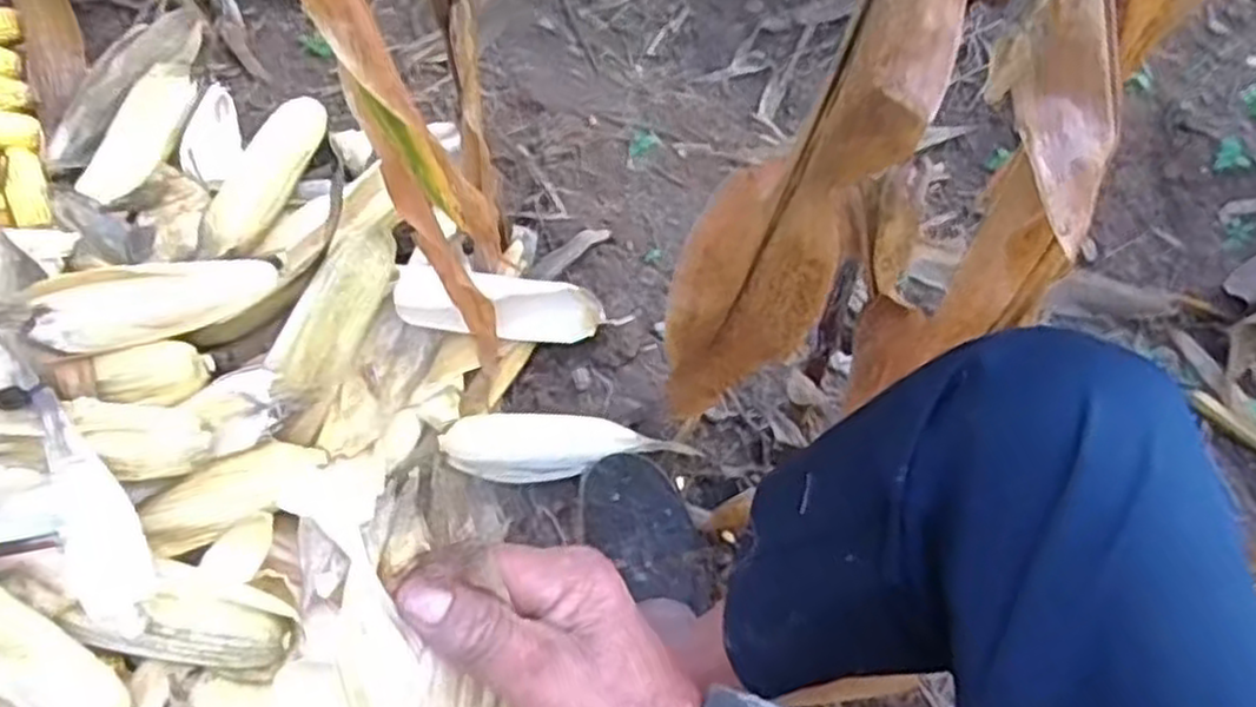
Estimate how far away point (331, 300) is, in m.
0.842
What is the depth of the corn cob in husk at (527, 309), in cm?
90.8
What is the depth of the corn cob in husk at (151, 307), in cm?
82.0
